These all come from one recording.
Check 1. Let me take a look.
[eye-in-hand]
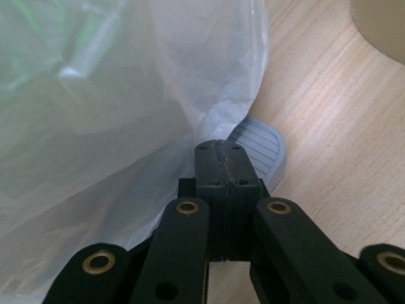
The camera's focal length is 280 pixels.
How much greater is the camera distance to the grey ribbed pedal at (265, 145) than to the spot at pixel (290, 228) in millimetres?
56 mm.

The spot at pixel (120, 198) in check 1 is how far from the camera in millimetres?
94 mm.

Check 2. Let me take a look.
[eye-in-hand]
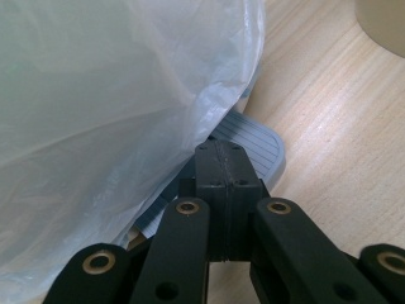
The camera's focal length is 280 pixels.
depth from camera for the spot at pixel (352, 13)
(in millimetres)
153 mm.

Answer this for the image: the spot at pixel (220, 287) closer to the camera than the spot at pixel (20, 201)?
Nope.

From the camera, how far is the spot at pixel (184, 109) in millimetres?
95 mm.

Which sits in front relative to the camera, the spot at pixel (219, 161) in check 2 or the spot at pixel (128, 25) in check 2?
The spot at pixel (128, 25) in check 2.

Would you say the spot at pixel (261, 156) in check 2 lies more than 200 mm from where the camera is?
Nope.

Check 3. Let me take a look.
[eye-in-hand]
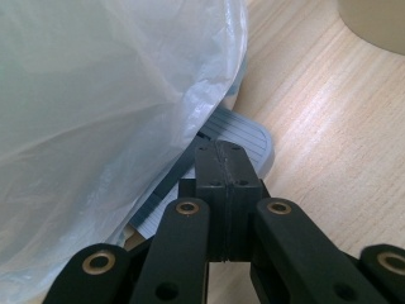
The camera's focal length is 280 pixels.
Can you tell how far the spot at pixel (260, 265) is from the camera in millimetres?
73 mm.

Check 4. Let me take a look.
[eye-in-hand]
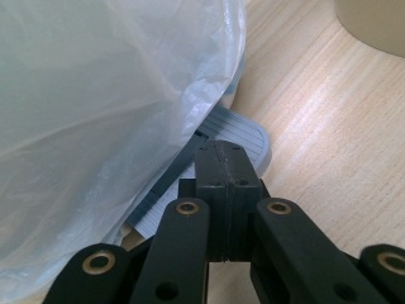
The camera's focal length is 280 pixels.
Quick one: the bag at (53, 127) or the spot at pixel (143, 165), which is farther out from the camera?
The spot at pixel (143, 165).

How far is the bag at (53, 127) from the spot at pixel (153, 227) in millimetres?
51 mm.

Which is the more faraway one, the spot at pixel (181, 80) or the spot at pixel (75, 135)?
The spot at pixel (181, 80).

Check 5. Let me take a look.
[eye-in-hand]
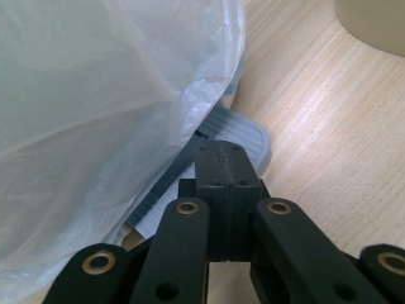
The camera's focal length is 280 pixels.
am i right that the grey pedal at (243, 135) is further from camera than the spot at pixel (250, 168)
Yep.

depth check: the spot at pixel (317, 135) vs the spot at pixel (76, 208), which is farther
The spot at pixel (317, 135).

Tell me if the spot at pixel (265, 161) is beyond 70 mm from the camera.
Yep.

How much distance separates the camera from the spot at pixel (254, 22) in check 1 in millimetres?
99 mm.

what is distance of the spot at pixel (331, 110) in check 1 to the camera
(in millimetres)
132 mm.

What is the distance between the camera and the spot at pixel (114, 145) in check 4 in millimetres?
90 mm.

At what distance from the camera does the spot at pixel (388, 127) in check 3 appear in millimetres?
110 mm.

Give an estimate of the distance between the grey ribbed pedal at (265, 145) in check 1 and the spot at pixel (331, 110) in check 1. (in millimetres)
40 mm.

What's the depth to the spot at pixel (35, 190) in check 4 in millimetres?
79 mm.

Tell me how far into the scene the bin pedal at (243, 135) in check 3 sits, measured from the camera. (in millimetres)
122 mm.

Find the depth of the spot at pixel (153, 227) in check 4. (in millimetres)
100 mm.

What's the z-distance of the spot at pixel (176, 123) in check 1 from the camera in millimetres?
75 mm.

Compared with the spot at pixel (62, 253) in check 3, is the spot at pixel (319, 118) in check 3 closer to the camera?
Nope.

